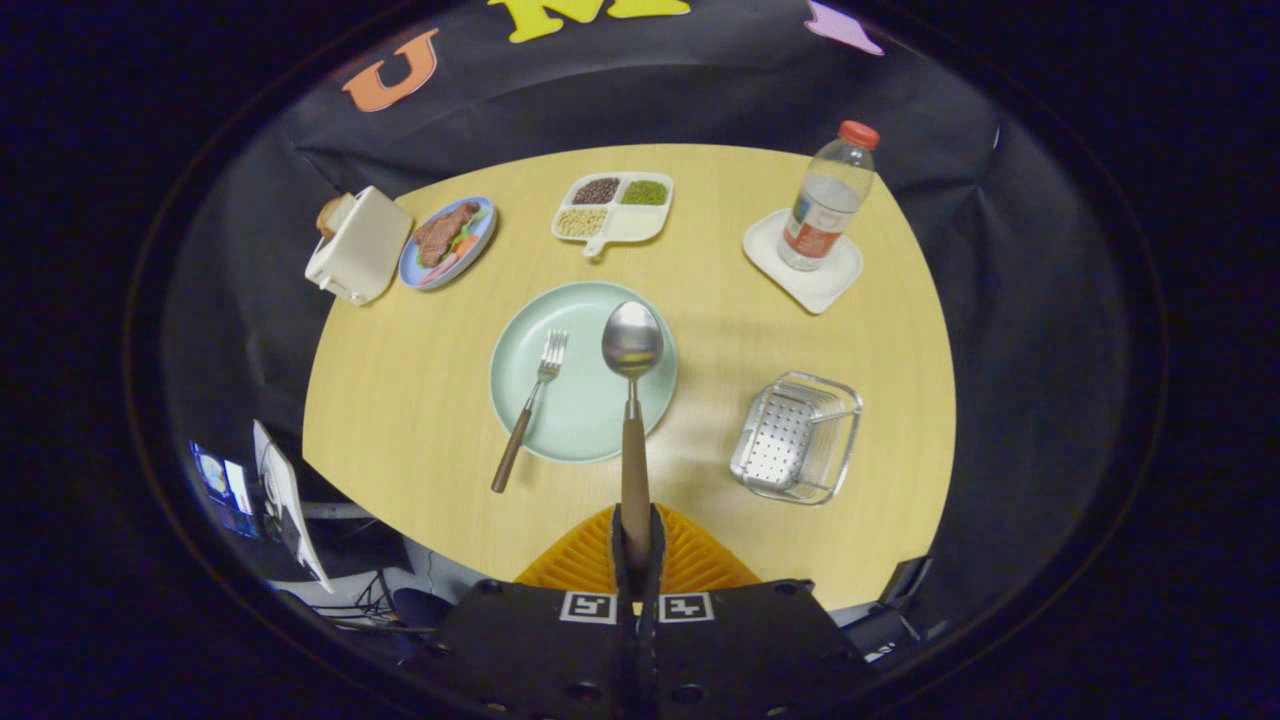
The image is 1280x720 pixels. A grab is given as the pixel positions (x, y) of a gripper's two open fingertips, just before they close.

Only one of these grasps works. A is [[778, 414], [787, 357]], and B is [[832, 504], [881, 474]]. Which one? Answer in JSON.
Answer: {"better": "A", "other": "misses"}

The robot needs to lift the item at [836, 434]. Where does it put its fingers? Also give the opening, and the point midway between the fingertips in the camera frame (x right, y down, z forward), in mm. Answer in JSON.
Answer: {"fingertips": [[814, 452], [866, 421]], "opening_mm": 60, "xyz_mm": [162, 68, 230]}

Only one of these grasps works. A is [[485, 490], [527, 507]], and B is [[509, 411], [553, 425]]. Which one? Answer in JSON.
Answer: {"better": "B", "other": "slips"}

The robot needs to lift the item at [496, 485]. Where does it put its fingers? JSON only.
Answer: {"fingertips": [[502, 437], [544, 453]]}

